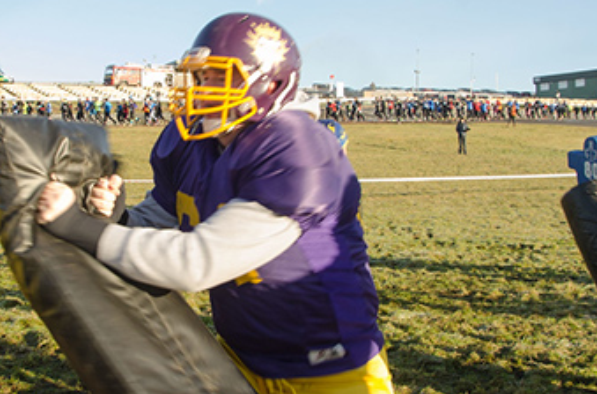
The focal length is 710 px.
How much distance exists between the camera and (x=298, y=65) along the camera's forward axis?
2.73 metres

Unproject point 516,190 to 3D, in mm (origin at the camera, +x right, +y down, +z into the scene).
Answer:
(5156, -164, 17961)

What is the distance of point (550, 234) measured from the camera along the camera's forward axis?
1156 centimetres

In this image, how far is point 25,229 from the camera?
6.40 feet

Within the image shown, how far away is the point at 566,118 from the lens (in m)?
64.1

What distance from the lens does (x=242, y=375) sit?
2377 millimetres

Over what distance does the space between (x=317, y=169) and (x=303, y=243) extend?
0.27 meters

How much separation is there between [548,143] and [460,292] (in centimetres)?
3121

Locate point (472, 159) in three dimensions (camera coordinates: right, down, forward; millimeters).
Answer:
(6388, -1434, 27647)

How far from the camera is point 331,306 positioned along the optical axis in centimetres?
242

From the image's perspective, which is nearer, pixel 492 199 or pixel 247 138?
pixel 247 138

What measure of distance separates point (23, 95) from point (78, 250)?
208ft

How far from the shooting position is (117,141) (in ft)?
104

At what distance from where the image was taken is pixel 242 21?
2603 mm

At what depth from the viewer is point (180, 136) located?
9.28 feet

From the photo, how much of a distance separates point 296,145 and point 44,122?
784mm

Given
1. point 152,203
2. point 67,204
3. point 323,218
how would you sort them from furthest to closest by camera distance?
point 152,203 → point 323,218 → point 67,204

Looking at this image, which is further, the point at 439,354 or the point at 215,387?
the point at 439,354

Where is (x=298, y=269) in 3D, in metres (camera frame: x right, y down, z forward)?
(-0.01, 0.24, 2.37)

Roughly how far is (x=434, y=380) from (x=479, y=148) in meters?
29.3

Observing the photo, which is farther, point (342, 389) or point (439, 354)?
point (439, 354)

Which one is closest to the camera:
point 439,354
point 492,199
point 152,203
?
point 152,203

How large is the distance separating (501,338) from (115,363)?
4.69 m
